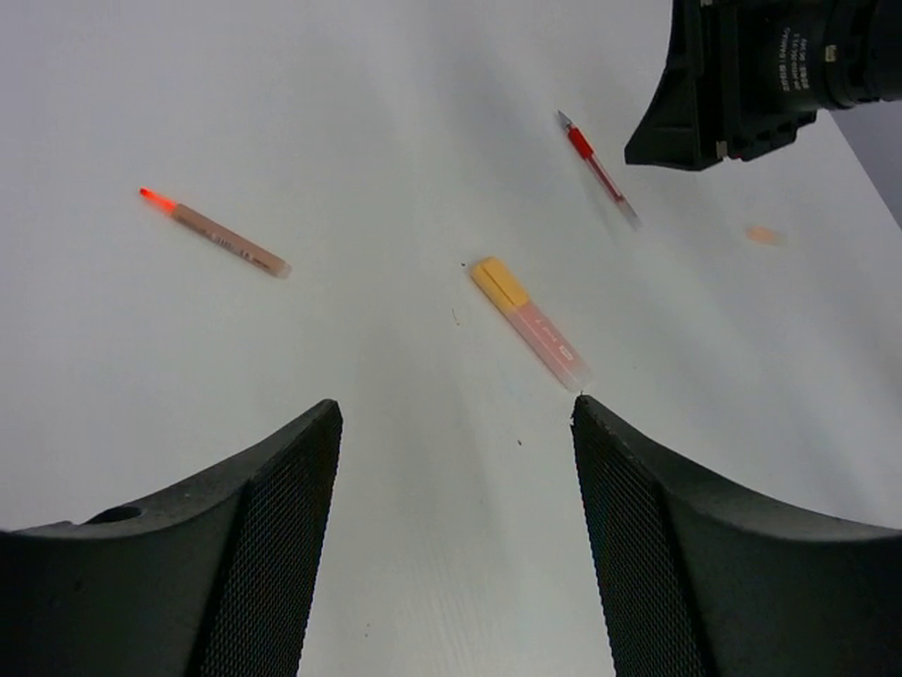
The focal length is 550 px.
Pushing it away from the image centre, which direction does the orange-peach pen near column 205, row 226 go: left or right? left
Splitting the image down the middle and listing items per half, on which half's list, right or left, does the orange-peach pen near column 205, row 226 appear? left
